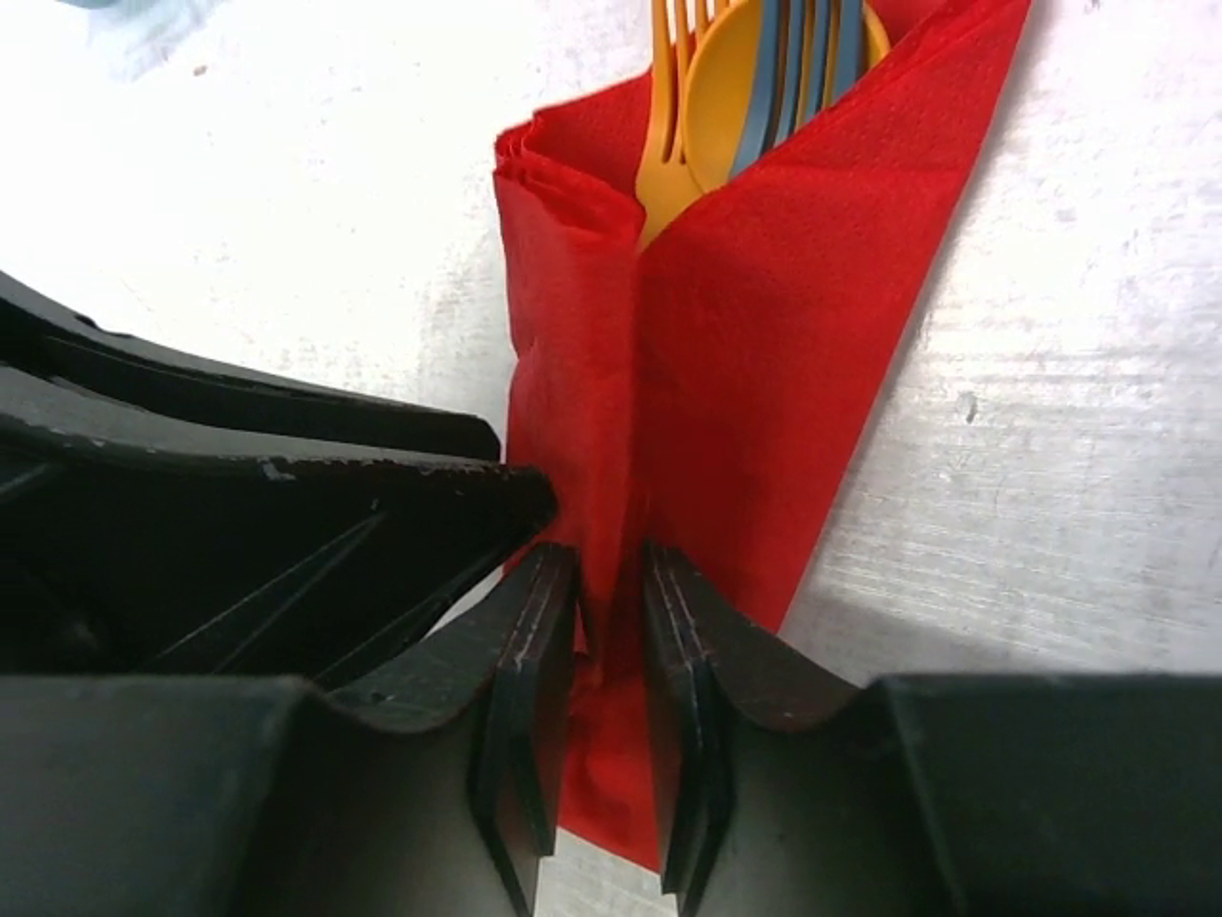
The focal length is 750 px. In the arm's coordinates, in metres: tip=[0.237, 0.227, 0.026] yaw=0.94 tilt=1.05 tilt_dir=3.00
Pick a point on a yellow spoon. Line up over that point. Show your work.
Yellow spoon: pixel (722, 65)
Going straight down, the gripper lands at: (592, 550)
Error right in the image ~ 0.023 m
Error up in the image ~ 0.094 m
Image right, in the arm's axes = (cos(yaw), sin(yaw)) = (cos(0.94), sin(0.94)) = (0.590, 0.808)
Image up, in the arm's axes = (-sin(yaw), cos(yaw)) = (-0.808, 0.590)
Move = error right * image right + error up * image up = 0.023 * (0.590, 0.808) + 0.094 * (-0.808, 0.590) = (-0.062, 0.074) m
Target = tip + move = (0.237, 0.227) + (-0.062, 0.074) = (0.175, 0.301) m
Length of the move = sqrt((-0.062)**2 + 0.074**2) = 0.097 m
Already lined up (within 0.02 m)? 0.097 >= 0.02, so no
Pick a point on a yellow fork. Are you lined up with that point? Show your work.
Yellow fork: pixel (669, 190)
Going straight down, the gripper lands at: (592, 550)
Error right in the image ~ 0.007 m
Error up in the image ~ 0.075 m
Image right, in the arm's axes = (cos(yaw), sin(yaw)) = (cos(0.94), sin(0.94)) = (0.590, 0.808)
Image up, in the arm's axes = (-sin(yaw), cos(yaw)) = (-0.808, 0.590)
Move = error right * image right + error up * image up = 0.007 * (0.590, 0.808) + 0.075 * (-0.808, 0.590) = (-0.056, 0.050) m
Target = tip + move = (0.237, 0.227) + (-0.056, 0.050) = (0.181, 0.277) m
Length of the move = sqrt((-0.056)**2 + 0.050**2) = 0.075 m
Lined up (within 0.02 m)? 0.075 >= 0.02, so no
